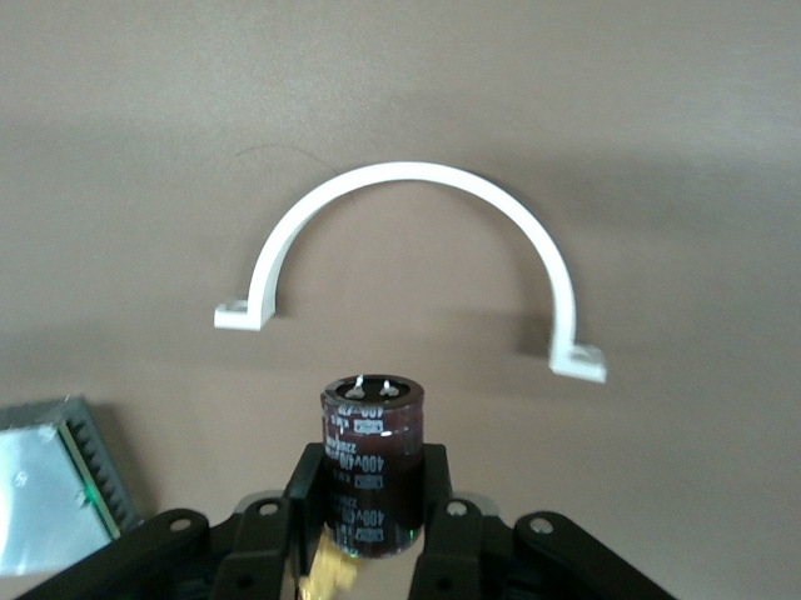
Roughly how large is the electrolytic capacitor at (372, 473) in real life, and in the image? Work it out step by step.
Real span ≈ 5.1 cm
Edges: (372, 375), (372, 556)
Apparent span = 556 - 375 = 181 px
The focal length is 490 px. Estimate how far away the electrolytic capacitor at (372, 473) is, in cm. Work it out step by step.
Depth = focal length · real span / apparent span = 490 · 5.1 / 181 = 13.8 cm
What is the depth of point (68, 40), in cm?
23.4
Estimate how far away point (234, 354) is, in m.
0.281
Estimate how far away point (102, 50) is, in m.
0.234
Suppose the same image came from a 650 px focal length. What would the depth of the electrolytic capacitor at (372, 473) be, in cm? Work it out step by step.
Depth = focal length · real span / apparent span = 650 · 5.1 / 181 = 18.3 cm
